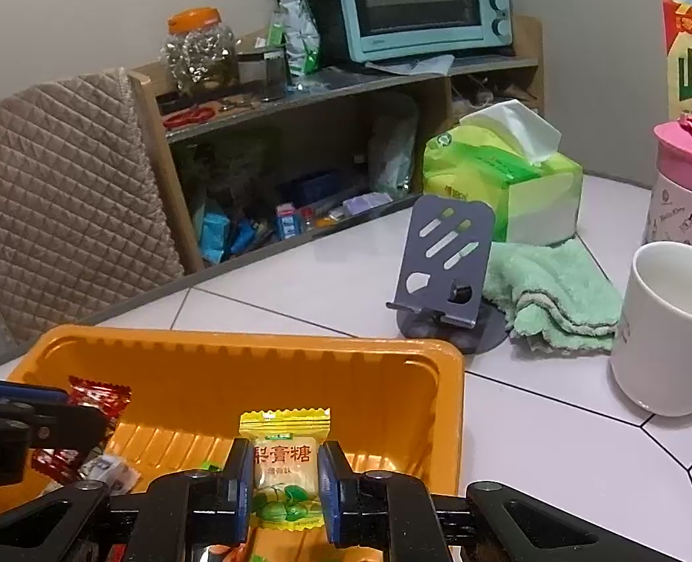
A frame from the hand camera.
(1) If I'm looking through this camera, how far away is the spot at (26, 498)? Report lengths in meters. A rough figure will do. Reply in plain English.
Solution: Along the camera's viewing axis, the spot at (26, 498) is 0.25 meters out.
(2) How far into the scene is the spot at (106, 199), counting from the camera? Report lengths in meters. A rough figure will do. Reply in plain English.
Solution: Along the camera's viewing axis, the spot at (106, 199) is 0.91 meters out.
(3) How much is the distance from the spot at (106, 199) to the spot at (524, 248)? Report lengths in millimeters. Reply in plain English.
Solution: A string stretched from the spot at (106, 199) to the spot at (524, 248) would measure 823 millimeters.
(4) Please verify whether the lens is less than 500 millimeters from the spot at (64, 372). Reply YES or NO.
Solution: YES
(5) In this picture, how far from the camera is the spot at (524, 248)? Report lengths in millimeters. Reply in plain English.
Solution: From the lens, the spot at (524, 248) is about 375 millimeters away.
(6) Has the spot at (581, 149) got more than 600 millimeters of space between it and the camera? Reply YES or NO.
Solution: YES
